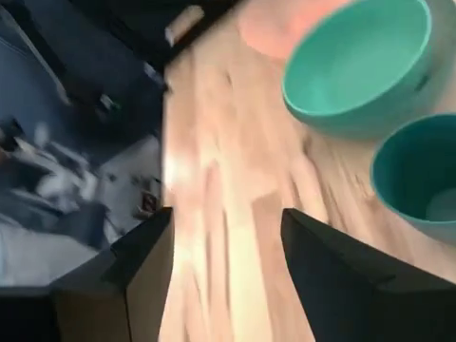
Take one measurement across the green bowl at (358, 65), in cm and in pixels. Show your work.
Actual size ≈ 14.3 cm
Edge pixels: (288, 62), (430, 62)
Size in pixels = 430 - 288 = 142 px
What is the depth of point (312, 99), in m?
0.358
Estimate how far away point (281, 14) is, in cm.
51.3
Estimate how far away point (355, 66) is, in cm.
35.7
